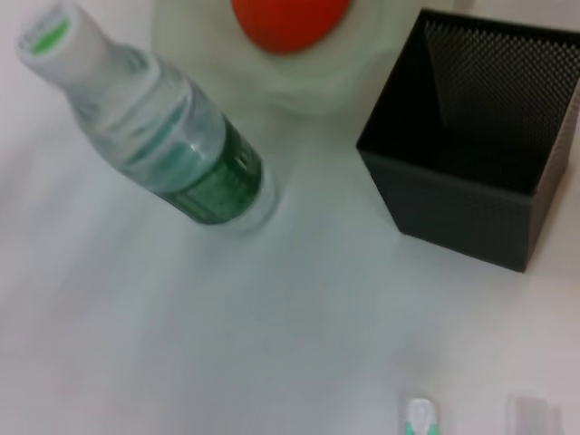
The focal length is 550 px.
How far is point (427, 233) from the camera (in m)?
0.296
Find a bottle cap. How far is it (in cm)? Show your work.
Position in the image: (63, 44)
Endpoints: (36, 71), (90, 18)
Size in pixels = √((90 - 36)² + (71 - 18)²) = 76 px
Physical size ≈ 3.1 cm
Depth = focal length × physical size / size in pixels = 550 × 3.1 / 76 = 22.4 cm
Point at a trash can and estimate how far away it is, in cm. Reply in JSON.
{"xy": [464, 145], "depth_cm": 32.3}
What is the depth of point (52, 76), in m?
0.229
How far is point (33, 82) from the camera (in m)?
0.489
